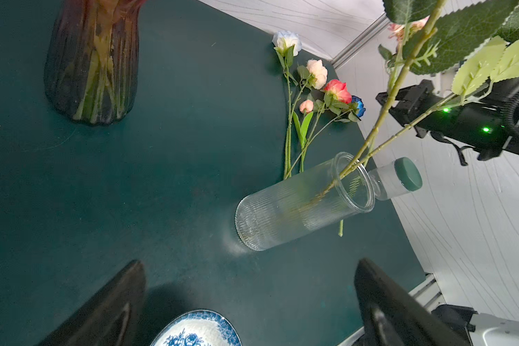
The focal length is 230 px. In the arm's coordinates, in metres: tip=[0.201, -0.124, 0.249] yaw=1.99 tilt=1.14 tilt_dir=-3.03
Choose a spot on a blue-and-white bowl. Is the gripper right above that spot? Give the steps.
Blue-and-white bowl: at (199, 335)
Where the gripper would land: (132, 293)
Offset right in the image ≈ 0.077 m
Offset up in the image ≈ -0.039 m
Image right, in the arm's axes = (cos(yaw), sin(yaw)) = (cos(1.99), sin(1.99)) = (-0.407, 0.913)
Image up, in the arm's axes = (-sin(yaw), cos(yaw)) = (-0.913, -0.407)
Move = offset right × image right + offset up × image up = 0.077 × (-0.407, 0.913) + (-0.039) × (-0.913, -0.407) = (0.004, 0.086) m
Target = tip + move = (0.201, -0.124) + (0.004, 0.086) = (0.205, -0.038) m
Length of the move = √(0.004² + 0.086²) = 0.086 m
Lined up (within 0.02 m)? 0.086 ≥ 0.02, so no
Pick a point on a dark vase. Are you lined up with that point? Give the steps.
Dark vase: at (90, 76)
Where the gripper would land: (132, 293)
Offset right in the image ≈ -0.109 m
Offset up in the image ≈ 0.191 m
Image right, in the arm's axes = (cos(yaw), sin(yaw)) = (cos(1.99), sin(1.99)) = (-0.407, 0.913)
Image up, in the arm's axes = (-sin(yaw), cos(yaw)) = (-0.913, -0.407)
Move = offset right × image right + offset up × image up = -0.109 × (-0.407, 0.913) + 0.191 × (-0.913, -0.407) = (-0.130, -0.177) m
Target = tip + move = (0.201, -0.124) + (-0.130, -0.177) = (0.071, -0.301) m
Length of the move = √((-0.130)² + (-0.177)²) = 0.220 m
Lined up (within 0.02 m)? 0.220 ≥ 0.02, so no
